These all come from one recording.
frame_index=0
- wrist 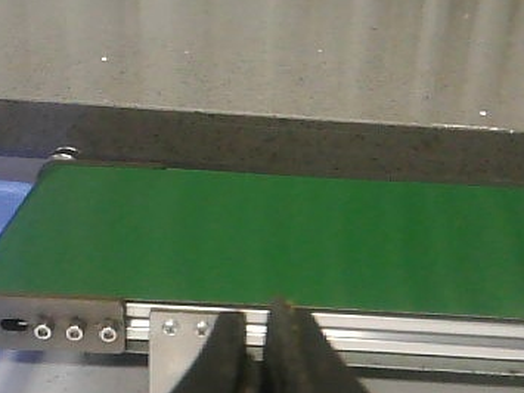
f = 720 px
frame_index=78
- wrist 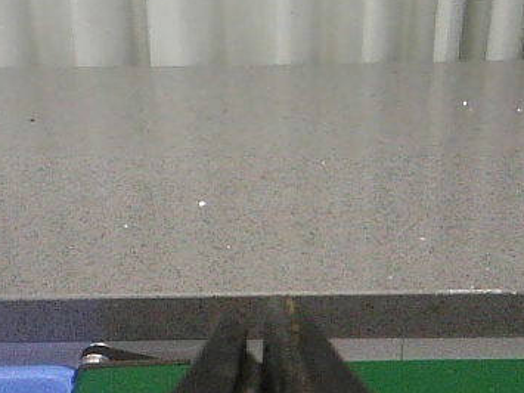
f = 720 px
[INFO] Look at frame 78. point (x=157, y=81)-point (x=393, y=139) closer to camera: Point (x=393, y=139).
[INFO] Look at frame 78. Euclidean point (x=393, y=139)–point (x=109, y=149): 13 inches.
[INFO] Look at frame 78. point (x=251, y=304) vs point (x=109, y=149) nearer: Point (x=251, y=304).
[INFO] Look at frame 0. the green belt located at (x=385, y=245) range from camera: 15 inches.
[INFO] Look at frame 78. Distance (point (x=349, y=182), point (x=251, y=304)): 9 inches.
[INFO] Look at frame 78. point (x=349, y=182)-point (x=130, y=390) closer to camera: Point (x=130, y=390).
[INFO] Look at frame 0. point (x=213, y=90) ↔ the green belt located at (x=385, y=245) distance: 8 inches.
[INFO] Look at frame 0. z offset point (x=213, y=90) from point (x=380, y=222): 5 inches.
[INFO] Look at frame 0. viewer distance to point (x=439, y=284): 14 inches.
